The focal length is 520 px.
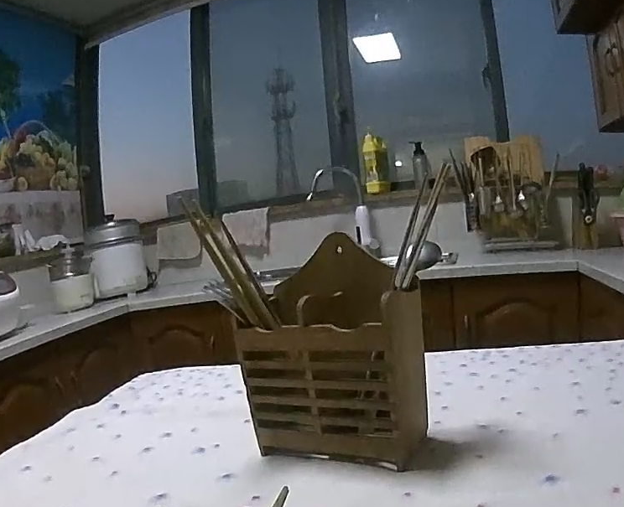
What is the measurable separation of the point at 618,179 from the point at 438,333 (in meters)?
0.997

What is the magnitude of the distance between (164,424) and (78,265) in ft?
4.684

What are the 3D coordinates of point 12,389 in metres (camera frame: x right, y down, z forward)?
(-0.791, 0.295, 1.145)

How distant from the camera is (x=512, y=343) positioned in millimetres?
1334

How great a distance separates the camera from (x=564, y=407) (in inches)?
16.80

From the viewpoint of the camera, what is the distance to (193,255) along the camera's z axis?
2194mm

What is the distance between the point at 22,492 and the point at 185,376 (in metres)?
0.364

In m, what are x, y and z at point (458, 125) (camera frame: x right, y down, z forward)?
(0.581, -0.551, 2.052)

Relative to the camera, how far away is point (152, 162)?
8.048ft

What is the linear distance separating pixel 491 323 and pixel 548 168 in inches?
35.59

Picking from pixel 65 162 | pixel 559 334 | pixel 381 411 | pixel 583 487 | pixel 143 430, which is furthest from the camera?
pixel 65 162

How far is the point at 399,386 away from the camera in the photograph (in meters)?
0.370

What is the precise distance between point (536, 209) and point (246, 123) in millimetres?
1333

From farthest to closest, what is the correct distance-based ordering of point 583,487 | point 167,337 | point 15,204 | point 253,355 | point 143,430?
point 15,204, point 167,337, point 143,430, point 253,355, point 583,487

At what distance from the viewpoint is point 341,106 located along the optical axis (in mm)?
2185

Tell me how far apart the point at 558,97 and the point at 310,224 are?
1.136m

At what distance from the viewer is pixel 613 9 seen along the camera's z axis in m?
1.423

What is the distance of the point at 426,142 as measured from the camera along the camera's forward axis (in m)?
2.091

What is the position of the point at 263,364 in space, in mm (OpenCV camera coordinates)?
(-41, 90, 421)

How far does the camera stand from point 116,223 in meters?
1.997

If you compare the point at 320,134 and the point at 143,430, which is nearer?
the point at 143,430

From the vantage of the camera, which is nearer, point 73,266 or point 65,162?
point 73,266
